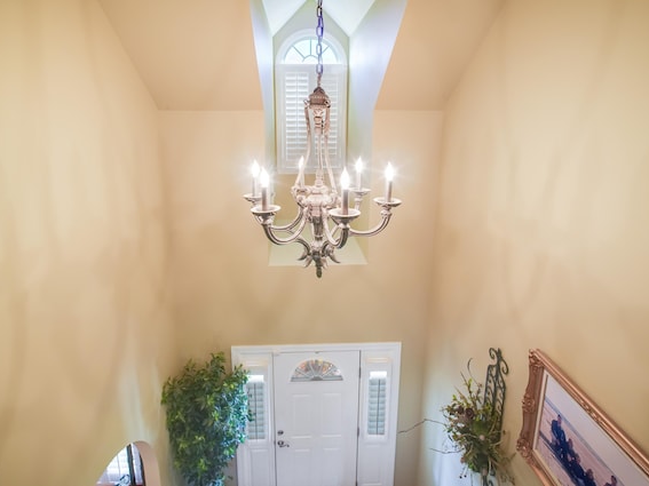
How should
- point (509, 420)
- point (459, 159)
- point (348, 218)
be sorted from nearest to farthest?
point (348, 218), point (509, 420), point (459, 159)

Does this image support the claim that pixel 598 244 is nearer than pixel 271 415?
Yes

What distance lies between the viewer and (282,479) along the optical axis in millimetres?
4772

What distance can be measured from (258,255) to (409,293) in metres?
1.42

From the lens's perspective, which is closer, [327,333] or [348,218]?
[348,218]

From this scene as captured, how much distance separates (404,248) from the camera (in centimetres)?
409

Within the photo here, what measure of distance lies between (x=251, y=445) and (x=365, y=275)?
212 cm

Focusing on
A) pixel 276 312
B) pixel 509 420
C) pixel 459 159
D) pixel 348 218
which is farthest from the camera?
pixel 276 312

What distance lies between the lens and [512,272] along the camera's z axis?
8.94 feet

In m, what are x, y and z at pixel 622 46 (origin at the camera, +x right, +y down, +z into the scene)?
(1.17, -0.78, 1.83)

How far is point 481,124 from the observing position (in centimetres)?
311

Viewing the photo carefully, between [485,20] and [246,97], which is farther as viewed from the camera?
[246,97]

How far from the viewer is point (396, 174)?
3.88 meters

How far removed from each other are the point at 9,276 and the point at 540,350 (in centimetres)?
250

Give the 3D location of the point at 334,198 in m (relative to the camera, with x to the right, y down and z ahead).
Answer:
(0.05, -0.20, 2.04)

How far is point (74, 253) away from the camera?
2304 millimetres

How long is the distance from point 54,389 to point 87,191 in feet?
3.27

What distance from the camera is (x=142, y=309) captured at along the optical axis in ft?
10.7

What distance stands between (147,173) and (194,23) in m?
1.08

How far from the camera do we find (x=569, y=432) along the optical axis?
223cm

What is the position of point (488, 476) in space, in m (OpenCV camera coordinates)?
(1.10, 1.57, 3.11)

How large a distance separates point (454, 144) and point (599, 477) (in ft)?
7.81

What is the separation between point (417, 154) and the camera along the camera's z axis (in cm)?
385
